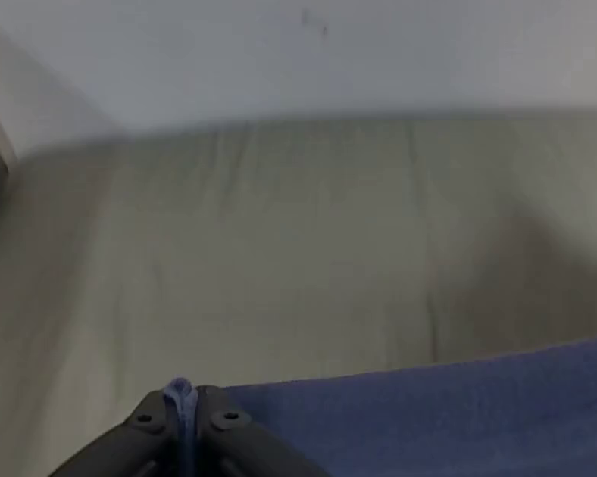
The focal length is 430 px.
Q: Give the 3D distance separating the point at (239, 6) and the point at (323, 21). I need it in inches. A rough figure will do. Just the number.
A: 5
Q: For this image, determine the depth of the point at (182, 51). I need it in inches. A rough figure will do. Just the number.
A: 25
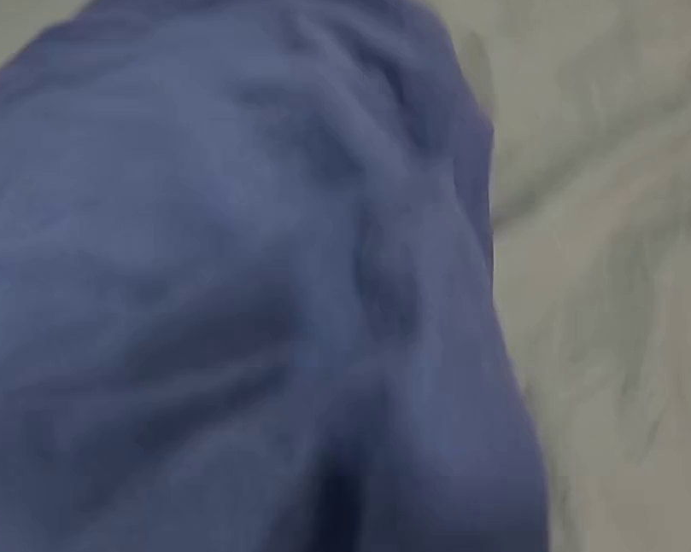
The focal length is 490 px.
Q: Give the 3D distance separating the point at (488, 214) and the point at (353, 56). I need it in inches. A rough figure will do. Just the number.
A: 6
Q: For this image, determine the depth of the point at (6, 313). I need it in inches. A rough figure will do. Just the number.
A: 9
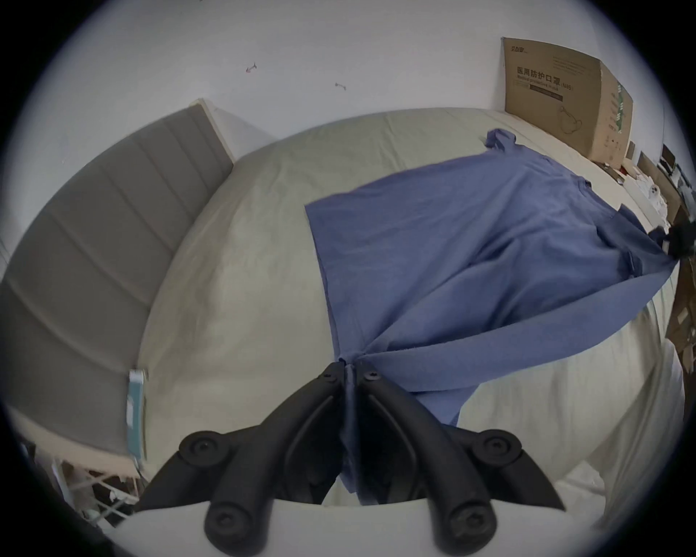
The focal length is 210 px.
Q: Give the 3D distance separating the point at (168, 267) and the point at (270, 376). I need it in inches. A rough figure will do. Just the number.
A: 17
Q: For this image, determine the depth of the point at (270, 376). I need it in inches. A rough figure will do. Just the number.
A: 7
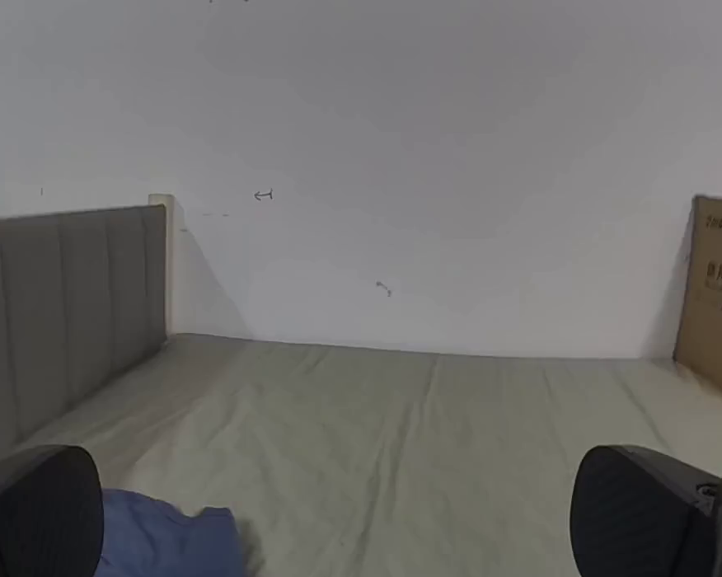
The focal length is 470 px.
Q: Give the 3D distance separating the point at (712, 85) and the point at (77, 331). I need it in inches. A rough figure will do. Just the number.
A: 69
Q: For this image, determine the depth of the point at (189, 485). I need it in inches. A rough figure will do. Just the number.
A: 23
